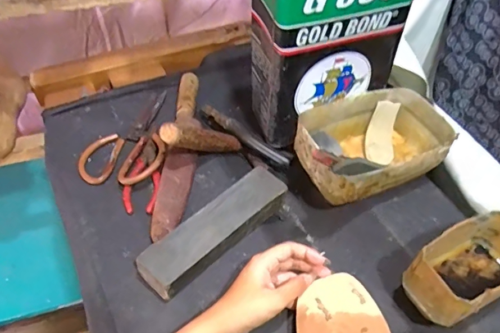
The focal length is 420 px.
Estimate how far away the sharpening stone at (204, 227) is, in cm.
48.2
